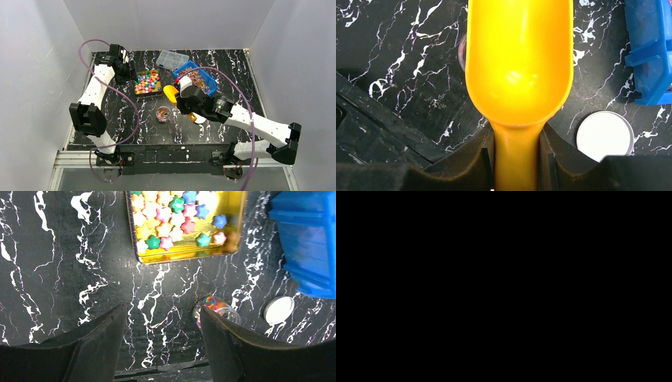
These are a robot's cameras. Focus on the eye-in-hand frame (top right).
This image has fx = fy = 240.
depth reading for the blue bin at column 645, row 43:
271 mm
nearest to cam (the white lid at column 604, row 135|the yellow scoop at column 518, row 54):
the yellow scoop
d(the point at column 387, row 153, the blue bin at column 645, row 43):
410 mm
